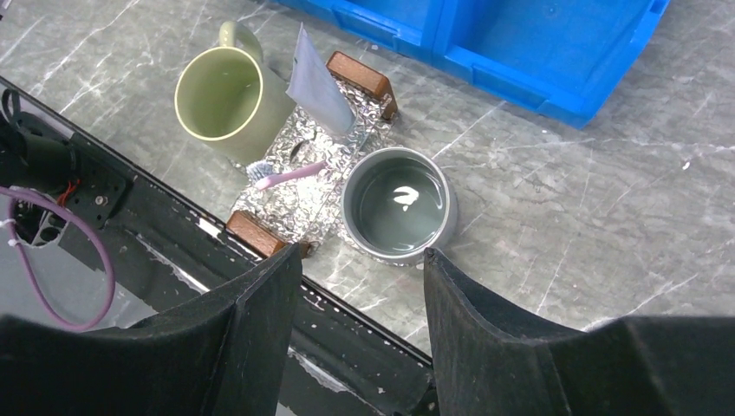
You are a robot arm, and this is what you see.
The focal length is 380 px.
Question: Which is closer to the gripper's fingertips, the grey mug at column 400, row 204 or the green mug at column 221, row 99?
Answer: That would be the grey mug.

